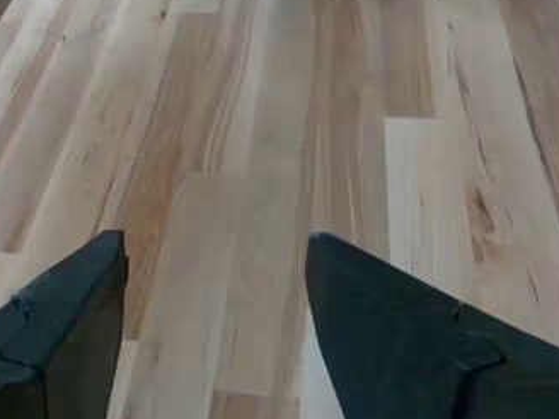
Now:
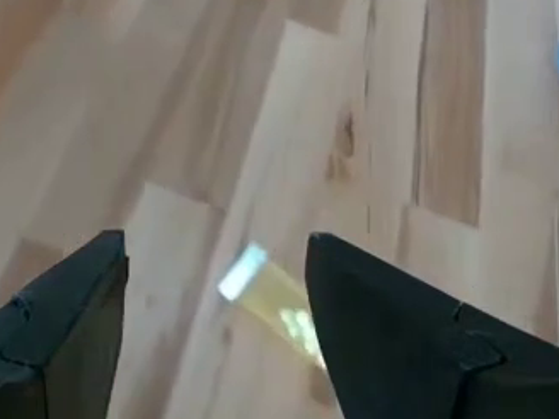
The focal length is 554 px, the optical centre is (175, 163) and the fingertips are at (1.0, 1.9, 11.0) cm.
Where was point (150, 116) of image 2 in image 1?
[290, 247]
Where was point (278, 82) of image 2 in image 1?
[395, 181]
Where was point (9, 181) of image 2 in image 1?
[187, 340]
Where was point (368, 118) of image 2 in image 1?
[496, 186]
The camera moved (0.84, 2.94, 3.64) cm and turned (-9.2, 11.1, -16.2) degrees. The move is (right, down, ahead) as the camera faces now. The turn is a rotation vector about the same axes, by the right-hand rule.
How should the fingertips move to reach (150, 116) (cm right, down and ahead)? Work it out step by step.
In image 1: (290, 247)
Lens distortion: small
Without the rotation = (290, 247) rotated by (9.2, -11.1, 16.2) degrees = (167, 171)
Parallax in y = 171 - 116 = 55 px
Pixels from centre = 171 - 163 = 8 px
Depth = (focal length × move down - pixels from centre × move ahead) / parallax = (554 × 2.94 - 8 × 3.64) / 55 = (1628.76 - 29.12) / 55 = 1599.64 / 55 = 29.1 cm
Right of the camera = (x - centre x) × depth / focal length = (150 - 175) × 29.1 / 554 = -1.3 cm
Down from the camera = (y - centre y) × depth / focal length = (116 - 163) × 29.1 / 554 = -2.5 cm
Offset = (right, down, depth) - fingertips = (-1.3, -2.5, 29.1) - (1.0, 1.9, 11.0) = (-2.3, -4.4, 18.1) cm
Would the fingertips close on that exact spot? no
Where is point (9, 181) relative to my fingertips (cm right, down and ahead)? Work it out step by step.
In image 1: (187, 340)
Lens distortion: small
Without the rotation = (187, 340) rotated by (9.2, -11.1, 16.2) degrees = (44, 231)
Parallax in y = 231 - 181 = 50 px
Pixels from centre = 231 - 163 = 68 px
Depth = (focal length × move down - pixels from centre × move ahead) / parallax = (554 × 2.94 - 68 × 3.64) / 50 = (1628.76 - 247.52) / 50 = 1381.24 / 50 = 27.6 cm
Right of the camera = (x - centre x) × depth / focal length = (9 - 175) × 27.6 / 554 = -8.3 cm
Down from the camera = (y - centre y) × depth / focal length = (181 - 163) × 27.6 / 554 = 0.9 cm
Offset = (right, down, depth) - fingertips = (-8.3, 0.9, 27.6) - (1.0, 1.9, 11.0) = (-9.3, -1.0, 16.6) cm
Would the fingertips close on that exact spot? no
